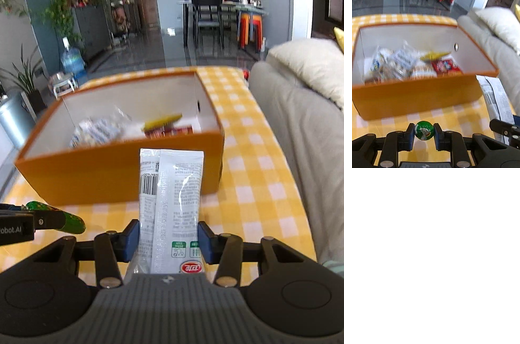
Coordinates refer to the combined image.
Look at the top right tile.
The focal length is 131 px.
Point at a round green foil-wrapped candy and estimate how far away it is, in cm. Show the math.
Position in the image: (424, 130)
Endpoints: (423, 120), (424, 140)
Size in pixels = √((424 − 423)² + (140 − 120)²) = 20 px
Physical size ≈ 2.2 cm
Depth = focal length × physical size / size in pixels = 131 × 2.2 / 20 = 14.4 cm
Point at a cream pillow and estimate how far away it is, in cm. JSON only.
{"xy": [503, 28], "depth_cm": 60.9}
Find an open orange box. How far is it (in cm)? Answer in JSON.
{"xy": [416, 99], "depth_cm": 23.7}
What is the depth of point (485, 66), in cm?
29.0
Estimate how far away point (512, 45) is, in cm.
60.2
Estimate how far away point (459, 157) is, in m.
0.067
